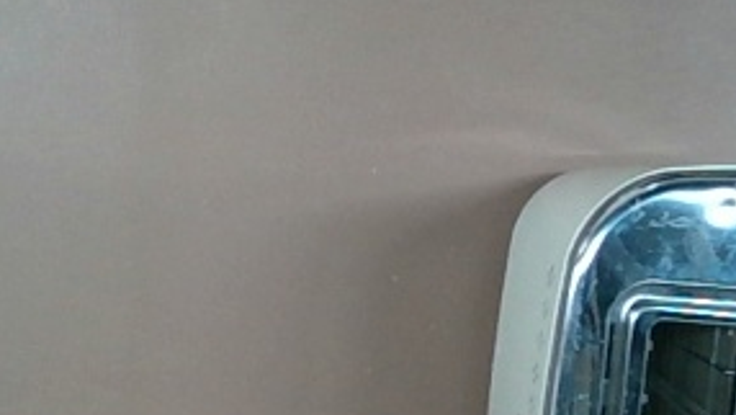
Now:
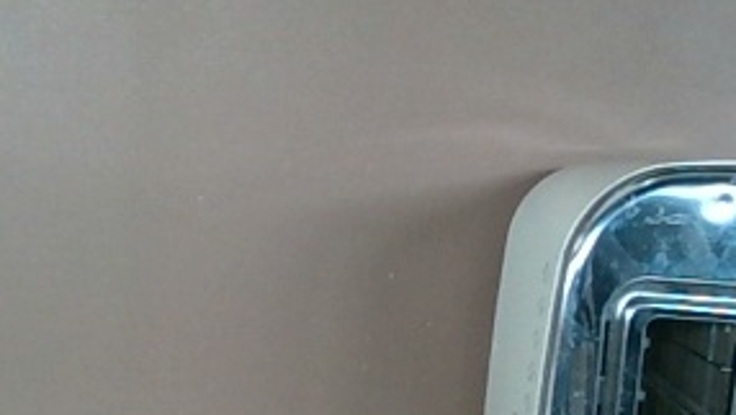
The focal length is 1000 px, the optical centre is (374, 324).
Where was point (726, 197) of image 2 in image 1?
[730, 201]
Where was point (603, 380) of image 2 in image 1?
[607, 382]
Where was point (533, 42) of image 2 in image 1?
[538, 47]
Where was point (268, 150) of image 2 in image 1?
[274, 153]
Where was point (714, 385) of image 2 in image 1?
[717, 388]
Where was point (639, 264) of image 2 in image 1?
[643, 267]
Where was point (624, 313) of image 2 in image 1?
[628, 316]
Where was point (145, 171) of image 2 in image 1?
[150, 173]
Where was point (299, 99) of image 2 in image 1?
[304, 102]
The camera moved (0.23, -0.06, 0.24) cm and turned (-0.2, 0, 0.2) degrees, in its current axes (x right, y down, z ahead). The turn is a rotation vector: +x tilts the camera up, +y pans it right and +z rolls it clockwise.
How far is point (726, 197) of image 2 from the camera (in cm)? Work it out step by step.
Match in image 1: (730, 201)
Lens distortion: small
Without the rotation = (730, 201) rotated by (0.2, 0, -0.2) degrees = (730, 196)
Disparity in x = 730 - 726 = 4 px, too small to triangulate
Depth by eye ~ 35.4 cm
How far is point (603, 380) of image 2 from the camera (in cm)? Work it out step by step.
Match in image 1: (607, 382)
Lens distortion: small
Without the rotation = (607, 382) rotated by (0.2, 0, -0.2) degrees = (607, 378)
Disparity in x = 607 - 603 = 4 px, too small to triangulate
Depth by eye ~ 36.5 cm
